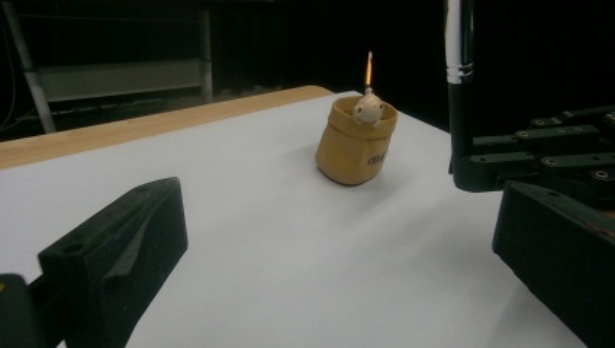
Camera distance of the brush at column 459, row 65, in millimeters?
approximately 155 mm
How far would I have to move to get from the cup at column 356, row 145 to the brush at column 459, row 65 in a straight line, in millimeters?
approximately 171 mm
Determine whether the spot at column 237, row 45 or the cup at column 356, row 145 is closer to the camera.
the cup at column 356, row 145
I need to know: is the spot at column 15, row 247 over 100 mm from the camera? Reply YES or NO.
YES
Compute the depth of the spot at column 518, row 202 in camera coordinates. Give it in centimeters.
approximately 8.2 cm
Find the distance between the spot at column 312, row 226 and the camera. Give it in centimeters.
approximately 29.1 cm
